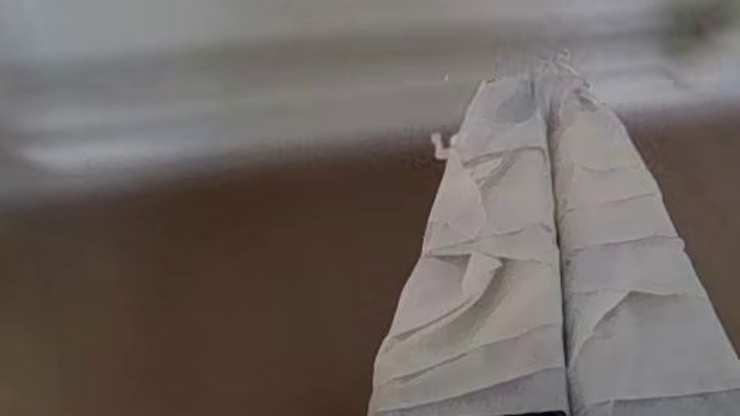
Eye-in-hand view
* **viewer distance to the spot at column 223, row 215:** 96.3 cm
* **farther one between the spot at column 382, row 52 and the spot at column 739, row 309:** the spot at column 739, row 309
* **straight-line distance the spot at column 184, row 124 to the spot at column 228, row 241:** 13.8 cm
